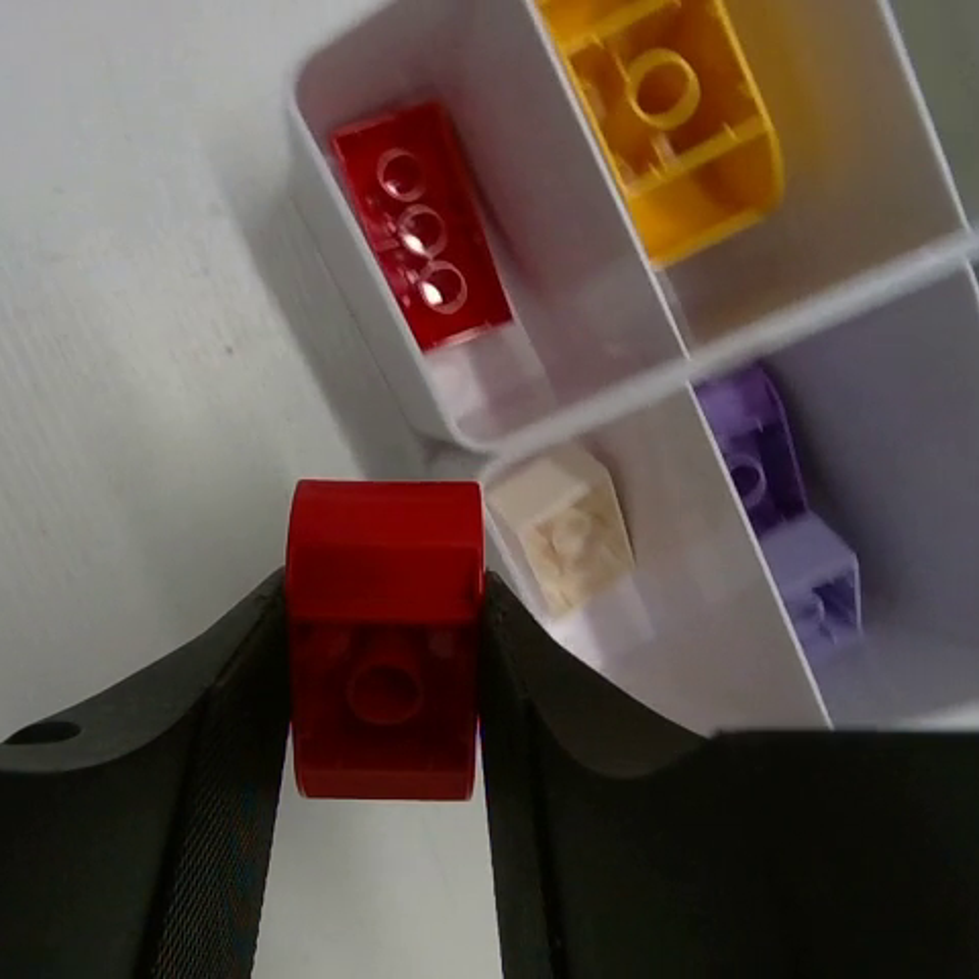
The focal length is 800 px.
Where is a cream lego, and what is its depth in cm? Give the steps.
Position in the image: (568, 527)
Edges: (523, 551), (616, 501)
Apparent size = √((616 − 523)² + (551 − 501)²) = 106 px
Physical size ≈ 3.1 cm
Distance = focal length × physical size / apparent size = 800 × 3.1 / 106 = 23.4 cm
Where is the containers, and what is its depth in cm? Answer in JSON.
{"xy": [747, 327], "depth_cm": 16.2}
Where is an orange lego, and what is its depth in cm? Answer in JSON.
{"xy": [676, 102], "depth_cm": 15.8}
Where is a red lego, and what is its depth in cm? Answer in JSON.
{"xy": [382, 612], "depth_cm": 12.6}
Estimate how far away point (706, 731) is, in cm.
21.6
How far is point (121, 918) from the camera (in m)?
0.064
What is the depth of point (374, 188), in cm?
21.5
